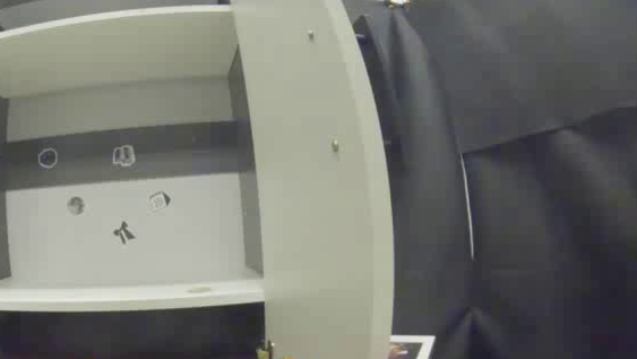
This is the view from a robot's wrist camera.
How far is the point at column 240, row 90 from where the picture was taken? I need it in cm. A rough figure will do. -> 60 cm
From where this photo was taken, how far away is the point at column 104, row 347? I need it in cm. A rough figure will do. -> 53 cm
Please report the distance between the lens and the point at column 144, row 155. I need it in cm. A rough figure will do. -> 64 cm
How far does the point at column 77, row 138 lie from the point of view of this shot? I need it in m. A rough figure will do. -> 0.60 m
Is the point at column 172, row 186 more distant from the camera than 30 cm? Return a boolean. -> true
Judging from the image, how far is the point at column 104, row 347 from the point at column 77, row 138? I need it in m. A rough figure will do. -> 0.49 m
